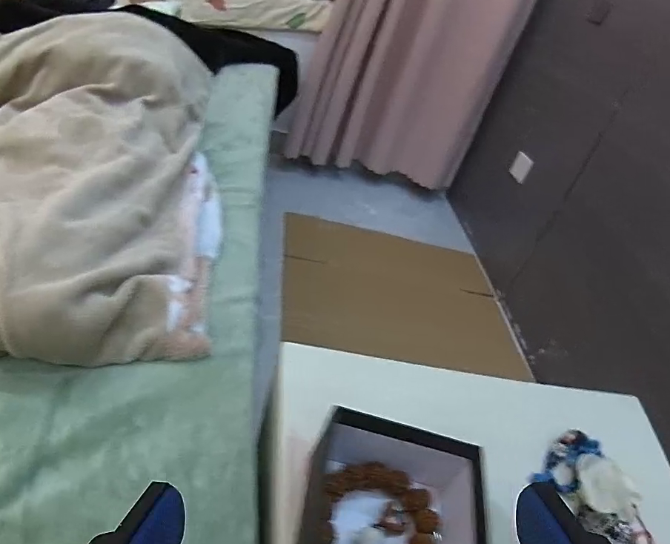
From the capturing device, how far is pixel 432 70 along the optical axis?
1.555 metres

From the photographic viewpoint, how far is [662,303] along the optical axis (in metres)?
0.791

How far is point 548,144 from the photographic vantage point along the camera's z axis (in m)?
1.294

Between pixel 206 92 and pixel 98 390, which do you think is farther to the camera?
pixel 206 92

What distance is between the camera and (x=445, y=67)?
1.543 m

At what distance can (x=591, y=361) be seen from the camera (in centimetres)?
96.4

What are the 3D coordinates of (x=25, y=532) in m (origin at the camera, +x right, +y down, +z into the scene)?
(-0.190, 0.144, 0.193)

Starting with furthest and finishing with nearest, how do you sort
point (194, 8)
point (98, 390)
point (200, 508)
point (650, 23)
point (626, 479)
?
point (194, 8)
point (650, 23)
point (626, 479)
point (98, 390)
point (200, 508)

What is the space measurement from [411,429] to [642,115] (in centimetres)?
109.9

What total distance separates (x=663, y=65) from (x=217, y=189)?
3.583ft

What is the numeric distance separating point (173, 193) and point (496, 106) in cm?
153.4

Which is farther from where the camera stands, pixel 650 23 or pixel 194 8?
pixel 194 8

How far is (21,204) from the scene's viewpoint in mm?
320

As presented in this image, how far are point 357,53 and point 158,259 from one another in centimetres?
133.6

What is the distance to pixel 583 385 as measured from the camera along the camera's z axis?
0.966 meters

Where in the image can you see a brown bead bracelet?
(422, 511)

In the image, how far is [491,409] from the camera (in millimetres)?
389

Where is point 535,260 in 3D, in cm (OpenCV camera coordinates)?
(59.4, -5.2, 127.3)
